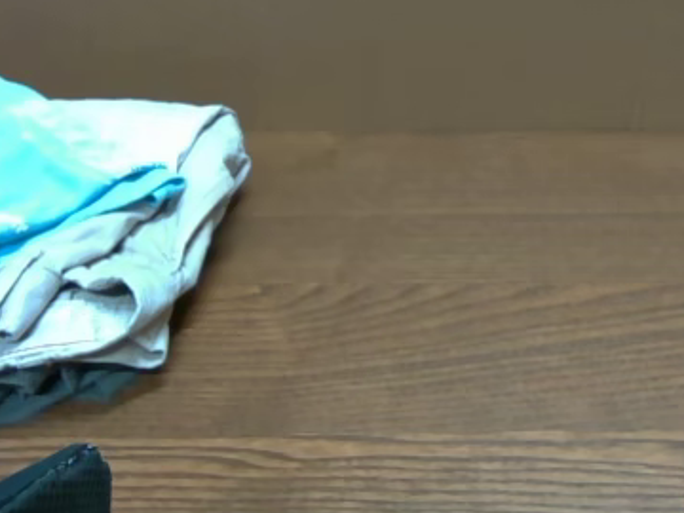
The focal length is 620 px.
Estimate the true distance between the spot at (396,475) and the spot at (453,185). Use inches.
Answer: The distance is about 11.3 in.
Estimate the true distance between the spot at (92,135) and the spot at (149,348). Use inches.
Answer: The distance is about 6.2 in.
Estimate the true distance between the spot at (508,95) and the spot at (227,363). Use inches.
Answer: The distance is about 14.9 in.
Say whether the spot at (92,135) is located less than 10 in from the camera that shot this. Answer yes or no.
Answer: no
Which has the lower depth value, the spot at (508,95) or the spot at (396,475)?
Answer: The spot at (396,475) is closest.
Is the spot at (227,363) nearer to the camera than the spot at (453,185), or the other way round?
Answer: The spot at (227,363), by the look of it.
How far back from the lens is the spot at (149,348) (inches)?
Answer: I'd say 12.5 in.
what is distance of the spot at (344,409) to the camera
Use inches.
Answer: The depth is 12.2 in.
